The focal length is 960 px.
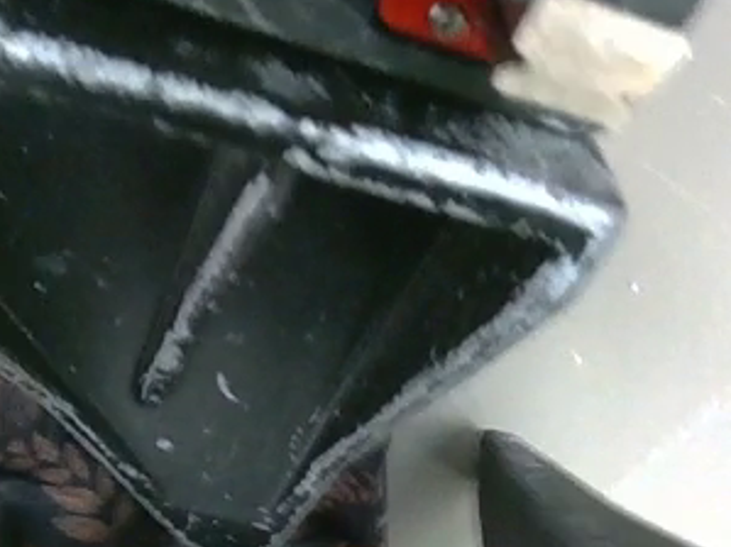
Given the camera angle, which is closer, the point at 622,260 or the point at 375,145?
the point at 375,145

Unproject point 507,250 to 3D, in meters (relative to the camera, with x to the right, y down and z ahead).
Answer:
(0.010, -0.002, 0.073)

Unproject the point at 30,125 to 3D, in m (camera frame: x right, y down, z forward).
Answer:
(-0.028, -0.012, 0.077)

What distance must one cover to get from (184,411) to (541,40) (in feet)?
0.201

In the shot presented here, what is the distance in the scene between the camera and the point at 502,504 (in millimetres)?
132

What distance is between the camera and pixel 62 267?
8.8cm

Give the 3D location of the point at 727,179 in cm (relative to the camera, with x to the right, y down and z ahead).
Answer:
(5.4, -1.4, 15.2)

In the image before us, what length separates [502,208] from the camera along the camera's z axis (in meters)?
0.066

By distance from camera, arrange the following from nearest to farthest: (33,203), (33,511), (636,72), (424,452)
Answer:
(636,72), (33,203), (33,511), (424,452)

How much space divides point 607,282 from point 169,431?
77mm

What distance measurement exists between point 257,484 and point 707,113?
9.0cm

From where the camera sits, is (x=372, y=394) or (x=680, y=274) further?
(x=680, y=274)

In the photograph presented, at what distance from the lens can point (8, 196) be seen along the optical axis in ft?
0.270

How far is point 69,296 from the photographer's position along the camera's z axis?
91 millimetres

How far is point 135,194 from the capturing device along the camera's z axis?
8.2 centimetres

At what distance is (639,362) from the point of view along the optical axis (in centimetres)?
15.2

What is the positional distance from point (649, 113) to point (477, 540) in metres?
0.071

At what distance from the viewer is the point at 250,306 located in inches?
3.54

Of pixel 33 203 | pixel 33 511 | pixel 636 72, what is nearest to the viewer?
pixel 636 72

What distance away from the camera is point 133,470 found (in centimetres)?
11.0

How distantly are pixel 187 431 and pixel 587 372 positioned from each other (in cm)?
7.2

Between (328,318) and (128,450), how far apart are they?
0.033m

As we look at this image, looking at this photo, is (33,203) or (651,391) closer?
(33,203)
